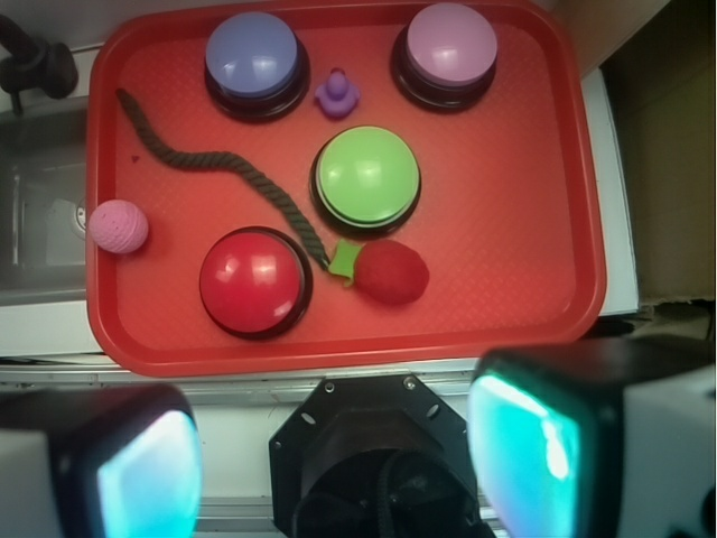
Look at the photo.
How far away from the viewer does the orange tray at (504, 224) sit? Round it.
30 centimeters

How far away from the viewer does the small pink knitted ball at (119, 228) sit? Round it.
26 centimeters

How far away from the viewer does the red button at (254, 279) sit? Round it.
25 centimeters

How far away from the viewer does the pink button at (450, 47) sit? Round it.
27 centimeters

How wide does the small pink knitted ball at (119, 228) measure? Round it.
4 centimeters

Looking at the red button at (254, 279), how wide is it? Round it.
8 centimeters

